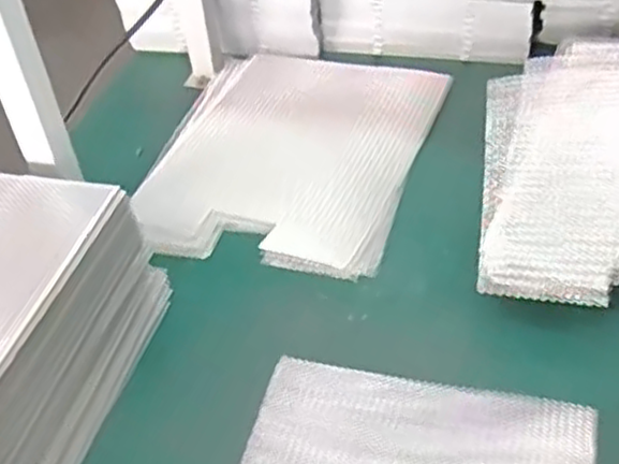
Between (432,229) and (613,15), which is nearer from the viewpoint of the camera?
(432,229)

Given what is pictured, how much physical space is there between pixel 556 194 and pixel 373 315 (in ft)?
0.601

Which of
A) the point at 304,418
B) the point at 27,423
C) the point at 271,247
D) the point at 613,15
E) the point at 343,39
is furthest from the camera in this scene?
the point at 343,39

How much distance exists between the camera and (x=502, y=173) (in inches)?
26.23

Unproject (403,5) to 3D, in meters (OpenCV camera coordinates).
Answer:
(0.111, -0.266, 0.920)

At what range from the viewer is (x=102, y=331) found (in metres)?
0.616

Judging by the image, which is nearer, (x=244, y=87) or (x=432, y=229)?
(x=432, y=229)

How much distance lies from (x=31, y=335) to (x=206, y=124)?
41.5cm

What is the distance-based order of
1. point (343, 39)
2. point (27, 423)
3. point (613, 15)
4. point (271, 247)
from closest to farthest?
1. point (27, 423)
2. point (271, 247)
3. point (613, 15)
4. point (343, 39)

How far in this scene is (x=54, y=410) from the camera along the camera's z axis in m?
0.562

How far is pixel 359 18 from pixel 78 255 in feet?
1.712

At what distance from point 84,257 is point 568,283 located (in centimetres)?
35.3

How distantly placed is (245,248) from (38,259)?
21.3 centimetres

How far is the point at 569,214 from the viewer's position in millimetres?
618

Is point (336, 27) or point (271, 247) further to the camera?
point (336, 27)

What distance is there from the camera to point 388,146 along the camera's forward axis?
82.9 cm

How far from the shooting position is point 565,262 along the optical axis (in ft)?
1.890

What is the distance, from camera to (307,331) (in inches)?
27.07

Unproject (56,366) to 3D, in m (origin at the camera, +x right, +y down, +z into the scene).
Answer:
(-0.183, 0.097, 0.559)

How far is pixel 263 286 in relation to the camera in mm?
715

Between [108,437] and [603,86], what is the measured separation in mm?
545

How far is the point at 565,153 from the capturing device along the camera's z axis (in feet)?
2.223

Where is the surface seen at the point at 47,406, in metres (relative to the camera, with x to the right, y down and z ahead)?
(-0.187, 0.124, 0.553)
